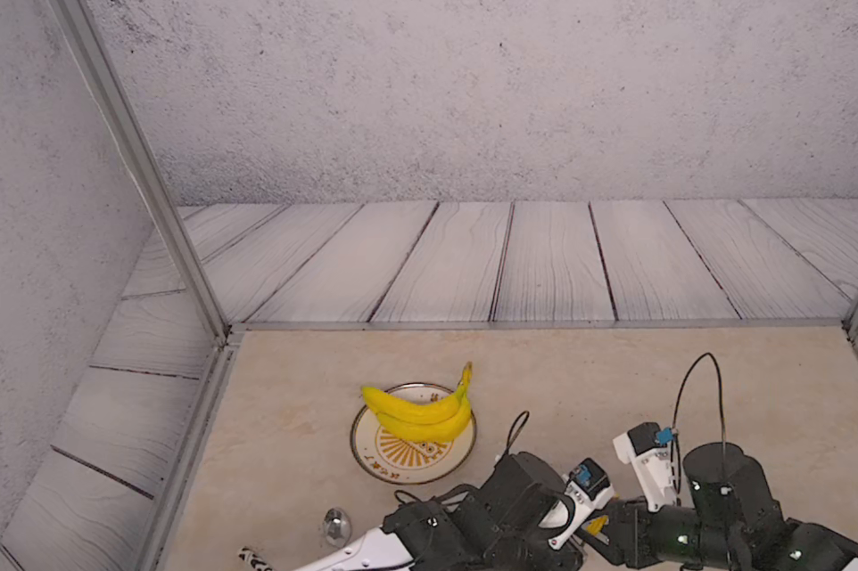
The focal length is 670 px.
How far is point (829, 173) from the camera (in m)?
1.044
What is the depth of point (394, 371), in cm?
118.8
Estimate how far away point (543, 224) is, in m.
1.112
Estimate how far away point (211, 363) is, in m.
1.244
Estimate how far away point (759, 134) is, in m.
0.994
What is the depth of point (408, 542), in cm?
54.9
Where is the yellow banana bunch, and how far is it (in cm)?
(433, 420), 104.1 cm
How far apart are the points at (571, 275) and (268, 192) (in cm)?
52.2
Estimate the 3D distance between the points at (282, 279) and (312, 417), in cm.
26.7
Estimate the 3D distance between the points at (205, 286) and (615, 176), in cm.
72.8
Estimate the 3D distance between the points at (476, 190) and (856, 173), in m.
0.589
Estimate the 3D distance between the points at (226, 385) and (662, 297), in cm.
79.1
